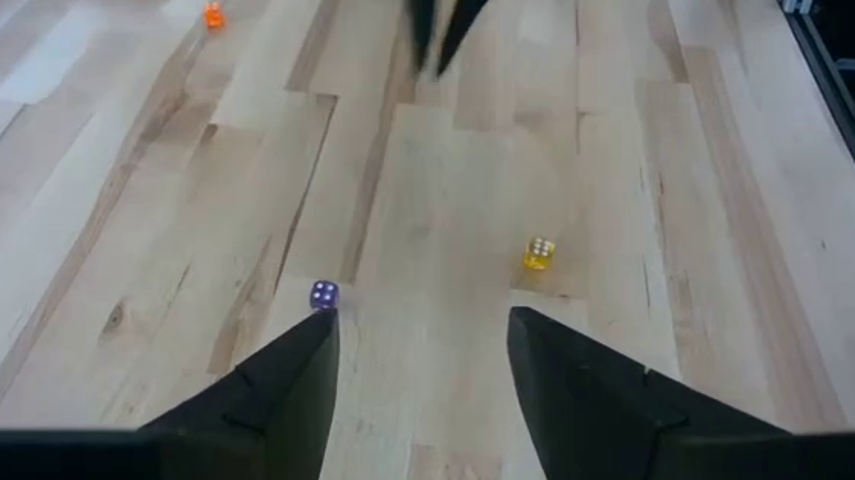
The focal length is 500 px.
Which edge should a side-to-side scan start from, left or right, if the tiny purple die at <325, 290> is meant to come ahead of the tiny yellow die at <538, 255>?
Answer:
left
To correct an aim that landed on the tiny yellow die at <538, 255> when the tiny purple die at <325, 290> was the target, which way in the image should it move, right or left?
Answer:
left
